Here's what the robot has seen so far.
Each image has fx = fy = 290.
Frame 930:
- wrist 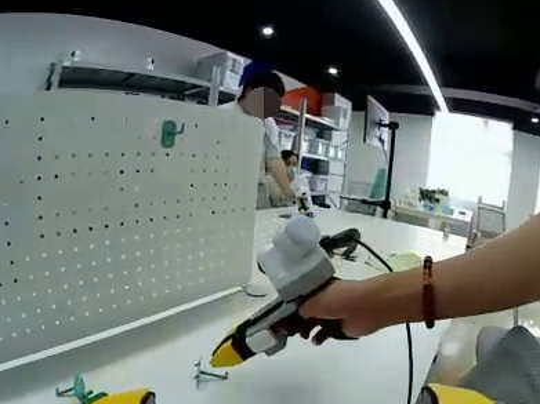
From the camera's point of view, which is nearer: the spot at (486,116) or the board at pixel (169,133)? the board at pixel (169,133)
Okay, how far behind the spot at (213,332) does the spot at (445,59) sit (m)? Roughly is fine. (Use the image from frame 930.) around 2.8 metres
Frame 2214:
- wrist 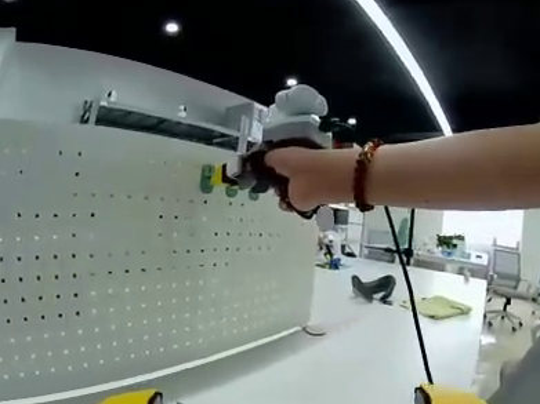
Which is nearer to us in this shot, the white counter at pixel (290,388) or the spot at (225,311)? the white counter at pixel (290,388)
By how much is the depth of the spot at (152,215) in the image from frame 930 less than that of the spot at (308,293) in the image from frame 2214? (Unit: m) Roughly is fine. 0.2 metres
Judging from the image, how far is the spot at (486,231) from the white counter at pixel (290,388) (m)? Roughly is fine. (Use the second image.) around 5.6 metres
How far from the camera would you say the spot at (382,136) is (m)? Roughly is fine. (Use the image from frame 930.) around 2.2 metres
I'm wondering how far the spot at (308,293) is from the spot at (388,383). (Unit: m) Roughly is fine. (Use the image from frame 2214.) around 0.3 metres
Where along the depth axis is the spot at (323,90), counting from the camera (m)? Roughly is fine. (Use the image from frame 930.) around 5.0 metres
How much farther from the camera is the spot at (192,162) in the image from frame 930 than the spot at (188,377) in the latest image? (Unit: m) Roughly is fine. 0.1 metres
